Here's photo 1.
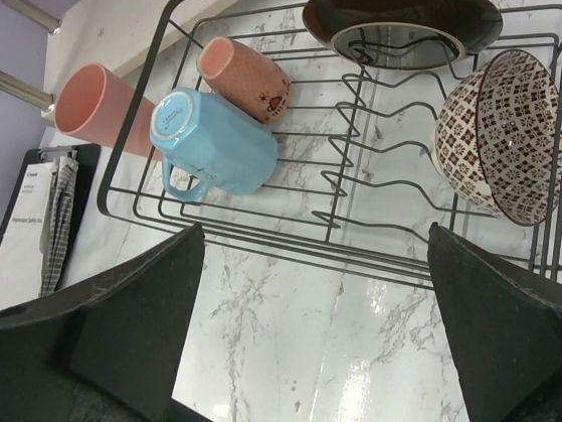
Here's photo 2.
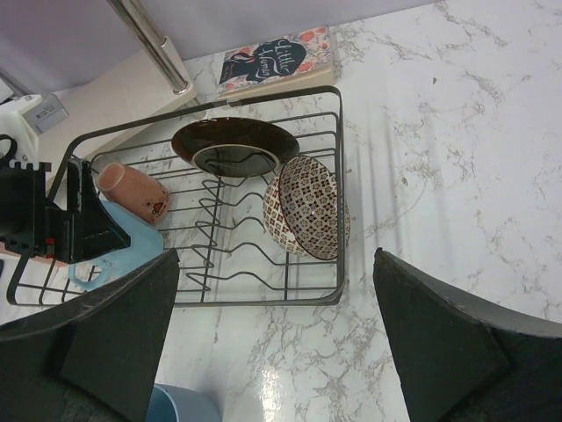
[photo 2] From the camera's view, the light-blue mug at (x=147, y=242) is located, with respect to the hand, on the left.
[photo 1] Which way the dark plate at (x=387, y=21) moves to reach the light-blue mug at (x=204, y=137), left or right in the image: left.
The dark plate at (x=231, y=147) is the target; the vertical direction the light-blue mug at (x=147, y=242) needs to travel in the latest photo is up.
